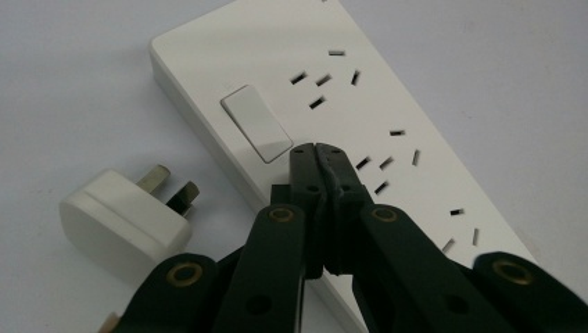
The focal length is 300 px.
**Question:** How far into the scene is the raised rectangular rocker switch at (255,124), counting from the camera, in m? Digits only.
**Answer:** 0.113

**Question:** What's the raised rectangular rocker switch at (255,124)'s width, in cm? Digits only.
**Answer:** 1.4

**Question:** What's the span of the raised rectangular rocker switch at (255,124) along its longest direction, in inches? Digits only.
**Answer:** 1.2

